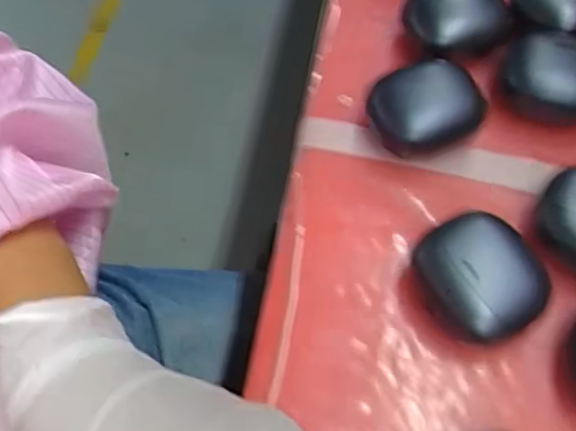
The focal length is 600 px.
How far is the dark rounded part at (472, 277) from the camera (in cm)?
26.0
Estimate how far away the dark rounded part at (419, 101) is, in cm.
30.4
